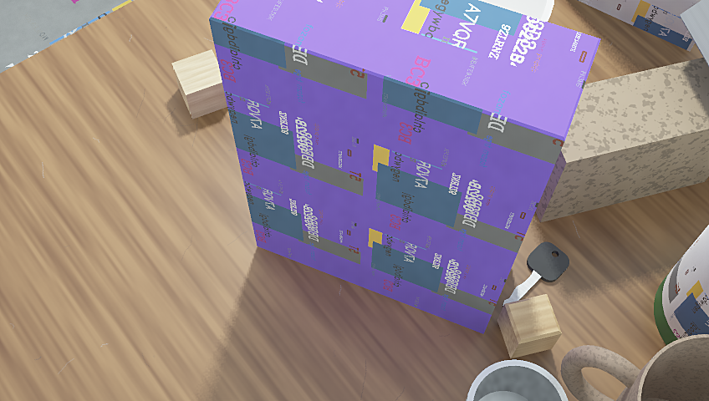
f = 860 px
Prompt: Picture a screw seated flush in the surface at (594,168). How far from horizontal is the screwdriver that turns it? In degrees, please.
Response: 0°

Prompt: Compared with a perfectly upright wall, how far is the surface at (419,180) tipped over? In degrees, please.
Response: 0°

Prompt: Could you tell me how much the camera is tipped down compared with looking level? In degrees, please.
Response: 62°

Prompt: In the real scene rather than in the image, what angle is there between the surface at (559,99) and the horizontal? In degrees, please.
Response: 0°

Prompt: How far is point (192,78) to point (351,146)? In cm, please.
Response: 20 centimeters

